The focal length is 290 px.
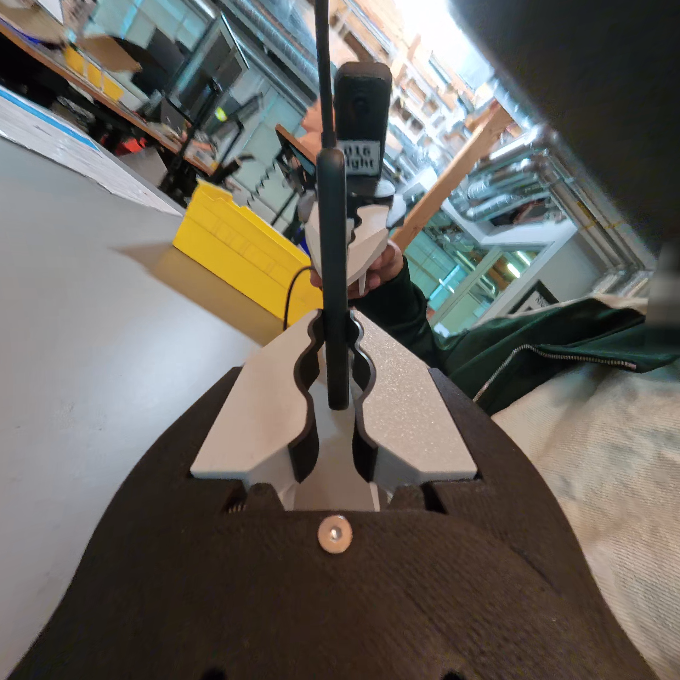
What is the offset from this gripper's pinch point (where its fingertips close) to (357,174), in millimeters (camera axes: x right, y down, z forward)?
(17, -146, 123)

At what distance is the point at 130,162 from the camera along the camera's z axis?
2.639m

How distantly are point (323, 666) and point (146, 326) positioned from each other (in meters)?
0.257

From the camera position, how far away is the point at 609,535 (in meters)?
0.208

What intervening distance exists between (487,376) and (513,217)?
4.548m

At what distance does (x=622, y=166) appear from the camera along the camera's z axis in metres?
2.539

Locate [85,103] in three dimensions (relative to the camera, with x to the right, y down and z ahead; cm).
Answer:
(-167.3, -155.4, 187.8)

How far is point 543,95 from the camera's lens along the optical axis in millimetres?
2555

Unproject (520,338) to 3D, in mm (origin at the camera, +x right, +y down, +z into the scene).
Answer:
(226, -2, 357)

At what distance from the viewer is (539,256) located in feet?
9.787

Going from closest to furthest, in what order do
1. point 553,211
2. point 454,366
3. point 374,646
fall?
1. point 374,646
2. point 454,366
3. point 553,211

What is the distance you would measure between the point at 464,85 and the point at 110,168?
3120 millimetres

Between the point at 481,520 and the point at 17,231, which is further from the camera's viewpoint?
the point at 17,231

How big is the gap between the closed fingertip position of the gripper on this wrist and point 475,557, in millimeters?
119

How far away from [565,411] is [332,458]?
23.5 centimetres

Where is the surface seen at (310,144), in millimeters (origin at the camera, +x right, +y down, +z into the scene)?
(-178, -1162, 1697)

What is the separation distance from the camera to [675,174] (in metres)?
2.355

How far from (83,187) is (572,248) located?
12.172 feet

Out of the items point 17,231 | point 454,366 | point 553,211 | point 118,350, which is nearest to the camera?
point 118,350

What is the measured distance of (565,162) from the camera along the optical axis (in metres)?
2.174

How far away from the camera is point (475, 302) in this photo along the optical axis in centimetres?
471.1

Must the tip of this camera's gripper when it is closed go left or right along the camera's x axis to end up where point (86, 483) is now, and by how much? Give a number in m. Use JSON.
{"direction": "left", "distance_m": 0.109}

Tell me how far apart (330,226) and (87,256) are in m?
0.270

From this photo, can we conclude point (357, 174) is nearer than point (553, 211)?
Yes

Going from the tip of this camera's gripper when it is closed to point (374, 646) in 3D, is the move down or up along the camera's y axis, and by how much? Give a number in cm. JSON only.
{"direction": "down", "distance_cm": 5.6}

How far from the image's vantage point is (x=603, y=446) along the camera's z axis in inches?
9.37

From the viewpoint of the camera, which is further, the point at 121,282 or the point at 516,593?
the point at 121,282
